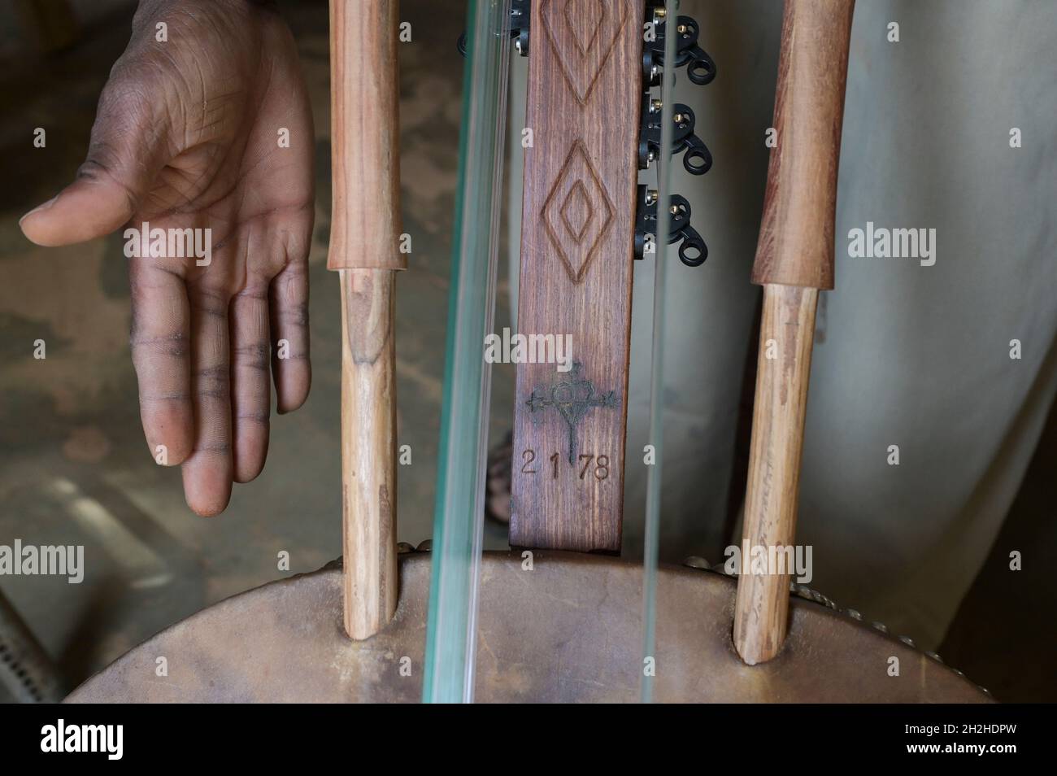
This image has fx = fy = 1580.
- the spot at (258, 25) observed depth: 75.3 cm
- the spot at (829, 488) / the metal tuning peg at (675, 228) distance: 30.7 cm
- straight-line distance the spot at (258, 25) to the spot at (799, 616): 37.7 cm
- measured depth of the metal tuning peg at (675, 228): 64.3 cm
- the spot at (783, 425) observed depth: 58.5 cm
